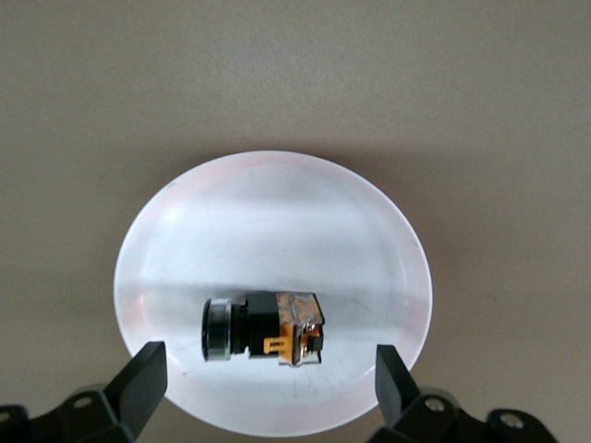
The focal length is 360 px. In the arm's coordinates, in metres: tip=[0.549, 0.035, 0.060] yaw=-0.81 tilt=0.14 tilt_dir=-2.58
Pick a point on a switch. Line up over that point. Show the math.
Switch: at (263, 329)
Going straight down, the gripper lands at: (278, 317)
Gap right in the image ≈ -0.008 m
Gap up in the image ≈ -0.004 m
Image right, in the arm's axes = (cos(yaw), sin(yaw)) = (cos(-0.81), sin(-0.81)) = (0.689, -0.724)
Image up, in the arm's axes = (-sin(yaw), cos(yaw)) = (0.724, 0.689)
Move = gap right · image right + gap up · image up = -0.008 · (0.689, -0.724) + (-0.004) · (0.724, 0.689) = (-0.008, 0.003) m
Goal = tip + move = (0.549, 0.035) + (-0.008, 0.003) = (0.541, 0.038) m
Length of the move = √((-0.008)² + 0.003²) = 0.009 m
Already lined up (within 0.02 m)? 0.009 < 0.02, so yes
